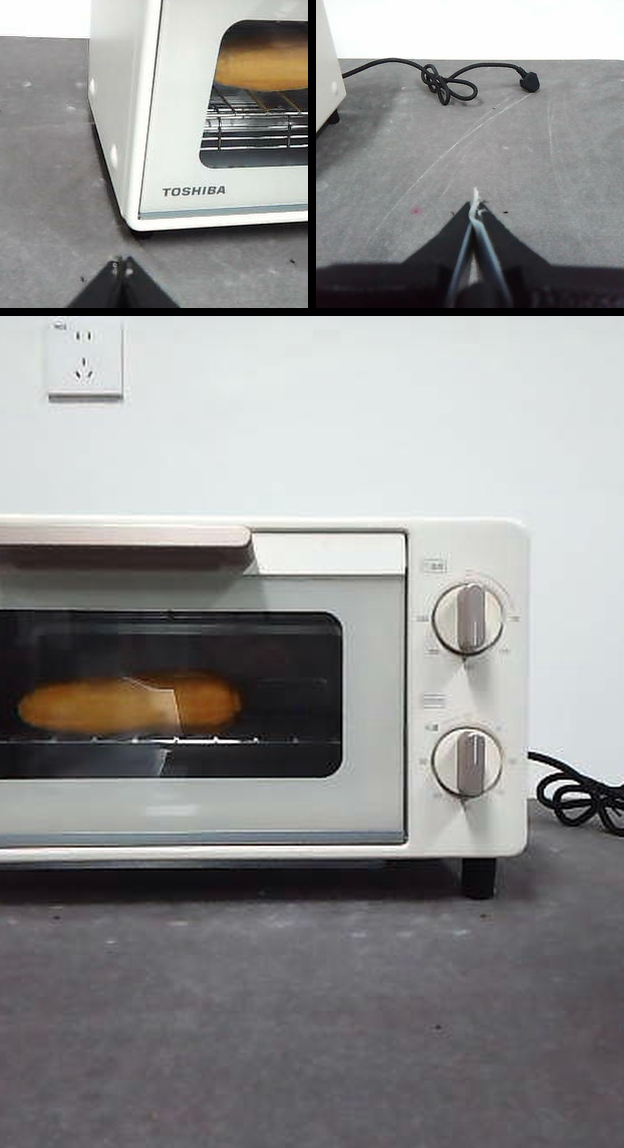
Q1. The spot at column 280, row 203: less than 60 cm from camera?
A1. yes

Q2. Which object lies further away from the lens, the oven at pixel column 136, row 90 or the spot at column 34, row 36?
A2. the spot at column 34, row 36

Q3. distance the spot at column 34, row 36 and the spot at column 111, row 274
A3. 65.0 cm

